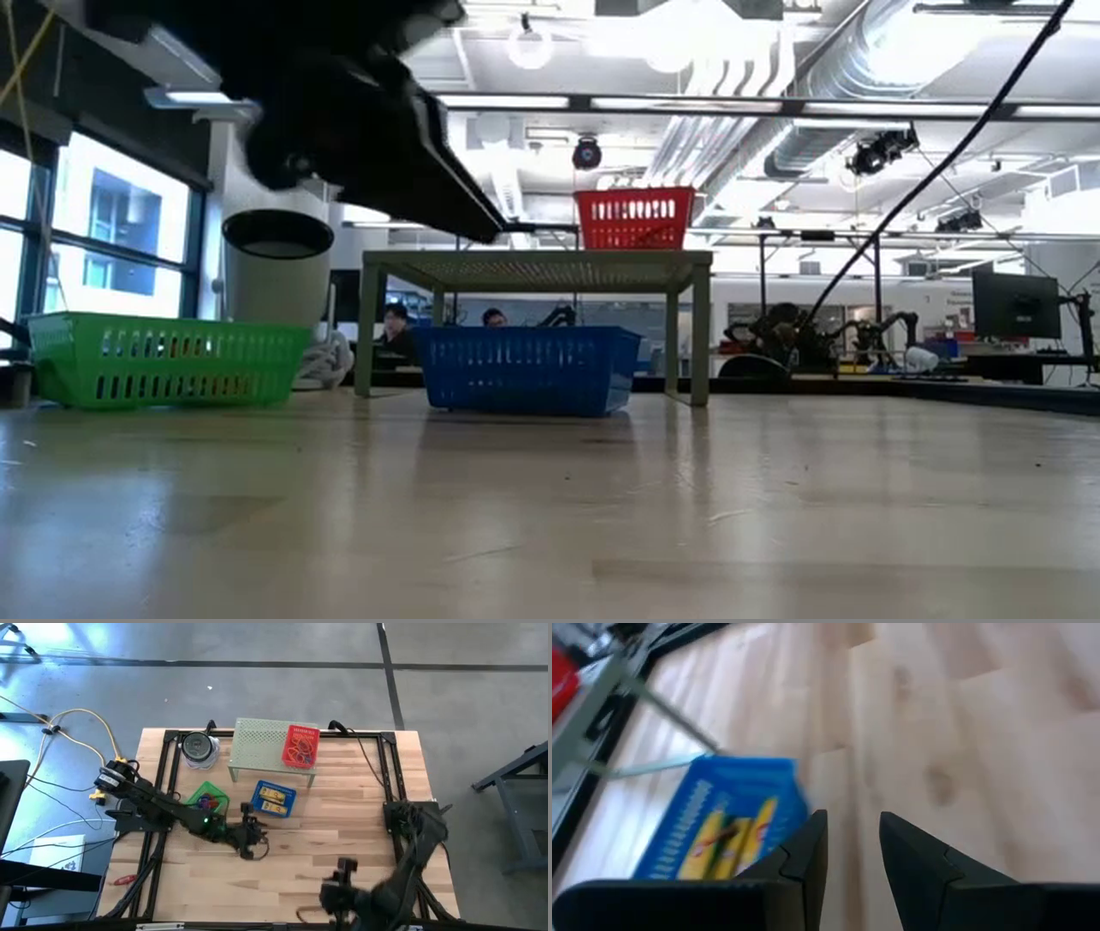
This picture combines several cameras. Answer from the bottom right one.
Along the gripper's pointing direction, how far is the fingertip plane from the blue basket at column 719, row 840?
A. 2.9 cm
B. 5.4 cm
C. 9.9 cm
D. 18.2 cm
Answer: C.
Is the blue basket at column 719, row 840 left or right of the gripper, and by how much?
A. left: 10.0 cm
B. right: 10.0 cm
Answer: A.
